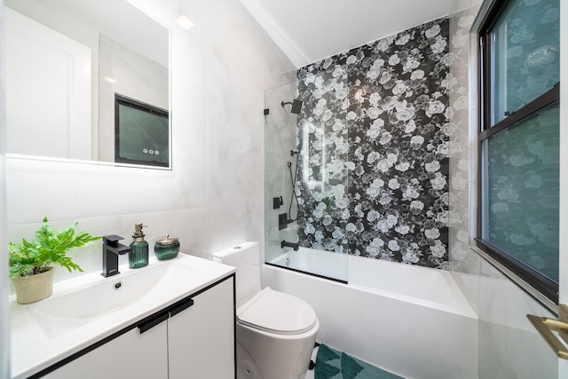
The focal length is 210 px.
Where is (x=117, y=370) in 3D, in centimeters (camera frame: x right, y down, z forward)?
(-47, 51, 59)

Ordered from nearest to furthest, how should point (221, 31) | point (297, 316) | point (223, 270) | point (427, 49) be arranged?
point (223, 270)
point (297, 316)
point (221, 31)
point (427, 49)

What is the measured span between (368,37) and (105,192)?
8.56ft

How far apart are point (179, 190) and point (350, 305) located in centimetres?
146

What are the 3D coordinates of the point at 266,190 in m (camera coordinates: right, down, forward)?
(-0.17, 0.01, 2.06)

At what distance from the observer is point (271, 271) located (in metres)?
1.97

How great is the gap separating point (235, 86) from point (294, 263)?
1700 millimetres

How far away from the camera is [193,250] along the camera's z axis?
1332 mm

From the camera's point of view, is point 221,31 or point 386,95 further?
point 386,95

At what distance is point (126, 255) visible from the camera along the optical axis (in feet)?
3.40

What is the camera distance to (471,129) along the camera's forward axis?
1.42 m

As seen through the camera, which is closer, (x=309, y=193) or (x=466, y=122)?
(x=466, y=122)

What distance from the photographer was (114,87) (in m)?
1.00

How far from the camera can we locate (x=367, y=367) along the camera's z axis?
150cm

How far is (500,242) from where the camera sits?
1115 millimetres

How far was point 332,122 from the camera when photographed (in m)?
2.10

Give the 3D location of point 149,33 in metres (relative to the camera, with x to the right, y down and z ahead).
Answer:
(-0.73, -0.84, 1.13)

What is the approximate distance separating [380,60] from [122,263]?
2740 millimetres

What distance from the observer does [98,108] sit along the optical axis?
3.09 feet

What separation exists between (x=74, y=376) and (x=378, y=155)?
7.94 ft

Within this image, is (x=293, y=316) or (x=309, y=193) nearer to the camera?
(x=293, y=316)

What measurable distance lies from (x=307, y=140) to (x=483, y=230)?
156cm

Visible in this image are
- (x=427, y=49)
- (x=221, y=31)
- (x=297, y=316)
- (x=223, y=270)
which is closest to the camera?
(x=223, y=270)
